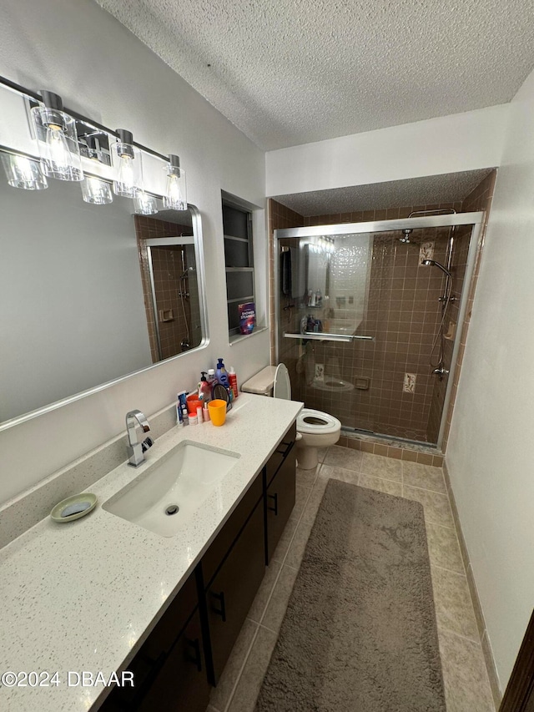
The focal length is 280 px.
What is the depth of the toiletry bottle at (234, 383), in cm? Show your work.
Edges: (231, 366), (235, 399)
Real size: about 20.4 cm
Apparent size = sqrt((235 - 231)^2 + (399 - 366)^2) = 33 px
Depth = focal length * real size / apparent size = 280 * 20.4 / 33 = 173.1 cm
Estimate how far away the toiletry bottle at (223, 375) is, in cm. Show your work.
Edges: (221, 358), (225, 388)
Real size: about 17.8 cm
Apparent size = sqrt((225 - 221)^2 + (388 - 358)^2) = 30 px
Depth = focal length * real size / apparent size = 280 * 17.8 / 30 = 166.1 cm
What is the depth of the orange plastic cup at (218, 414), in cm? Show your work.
Edges: (217, 399), (217, 427)
Real size: about 13.9 cm
Apparent size = 427 - 399 = 28 px
Depth = focal length * real size / apparent size = 280 * 13.9 / 28 = 139.0 cm
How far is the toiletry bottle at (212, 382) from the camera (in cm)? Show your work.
Edges: (210, 368), (214, 399)
Real size: about 17.8 cm
Apparent size = sqrt((214 - 210)^2 + (399 - 368)^2) = 31 px
Depth = focal length * real size / apparent size = 280 * 17.8 / 31 = 160.8 cm
